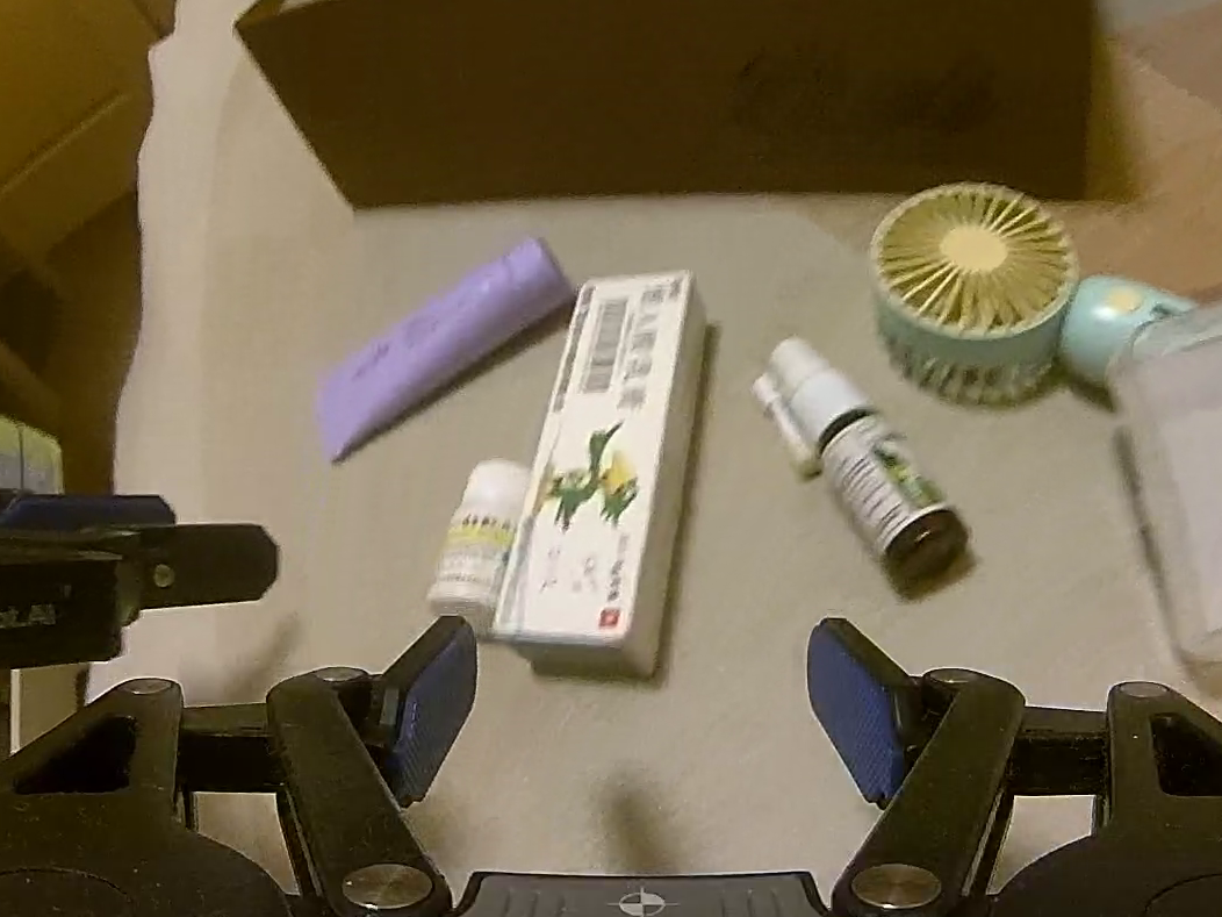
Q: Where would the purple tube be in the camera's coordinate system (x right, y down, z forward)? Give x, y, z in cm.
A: -4.1, -5.0, 30.9
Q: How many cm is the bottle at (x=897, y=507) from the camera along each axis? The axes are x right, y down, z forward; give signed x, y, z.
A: 6.6, 2.0, 21.5
